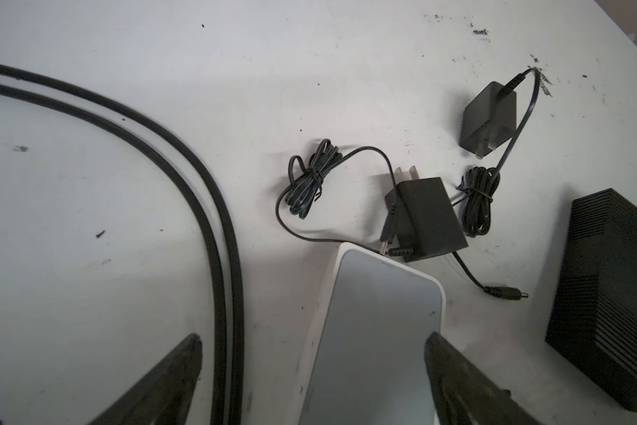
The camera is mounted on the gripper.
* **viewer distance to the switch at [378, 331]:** 12.6 cm
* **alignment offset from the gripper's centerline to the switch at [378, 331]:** 3.6 cm to the right and 2.4 cm down
